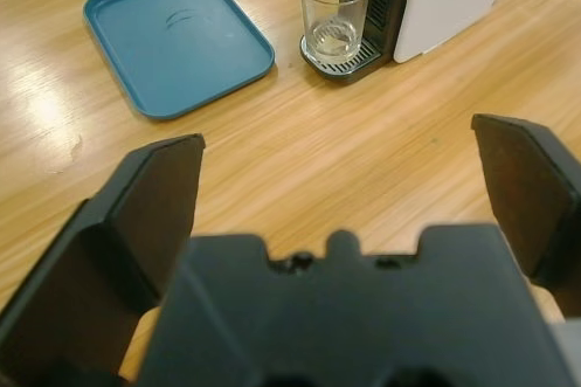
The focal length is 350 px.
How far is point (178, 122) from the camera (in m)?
0.382
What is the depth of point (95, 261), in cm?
7.2
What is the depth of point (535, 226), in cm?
8.4
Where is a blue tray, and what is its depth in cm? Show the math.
Location: (180, 45)
Opposite edges: (112, 68), (238, 6)
Apparent size = √((238 - 112)² + (68 - 6)²) = 140 px
Physical size ≈ 17.4 cm
Depth = focal length · physical size / apparent size = 350 · 17.4 / 140 = 43.5 cm
